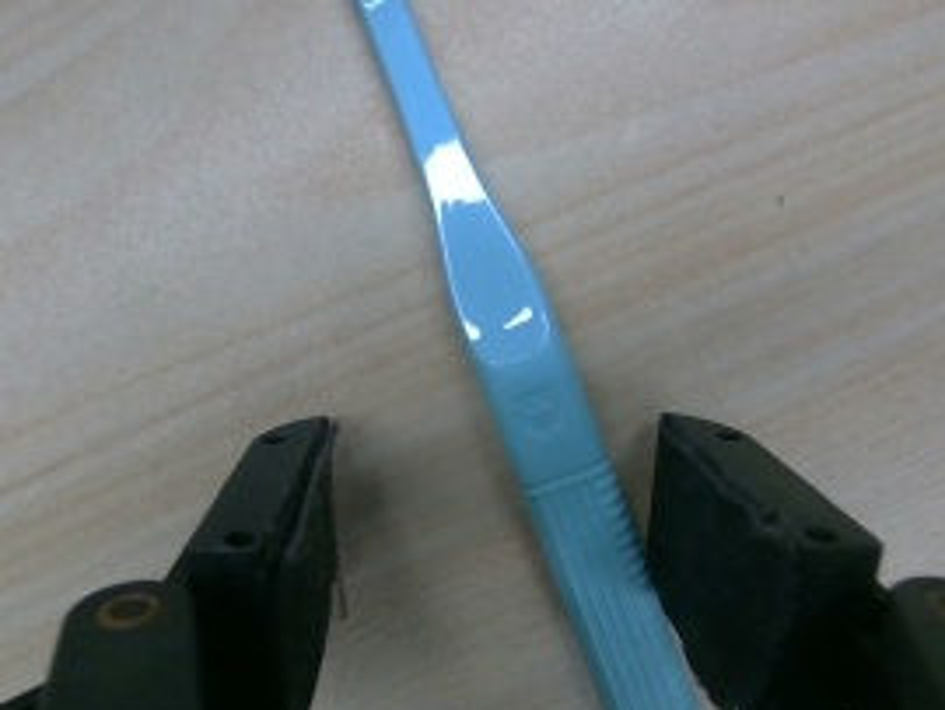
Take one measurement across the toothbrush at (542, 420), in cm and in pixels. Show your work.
Actual span ~ 1.2 cm
Opposite edges: (503, 435), (585, 405)
Span in pixels = sqrt((585 - 503)**2 + (435 - 405)**2) = 87 px
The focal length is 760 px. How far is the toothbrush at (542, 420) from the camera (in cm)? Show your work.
Distance = focal length * actual span / span in pixels = 760 * 1.2 / 87 = 10.5 cm
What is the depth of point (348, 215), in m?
0.104
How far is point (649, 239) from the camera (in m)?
0.104
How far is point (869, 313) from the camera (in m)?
0.106
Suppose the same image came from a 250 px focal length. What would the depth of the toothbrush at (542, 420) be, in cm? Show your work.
Distance = focal length * actual span / span in pixels = 250 * 1.2 / 87 = 3.4 cm
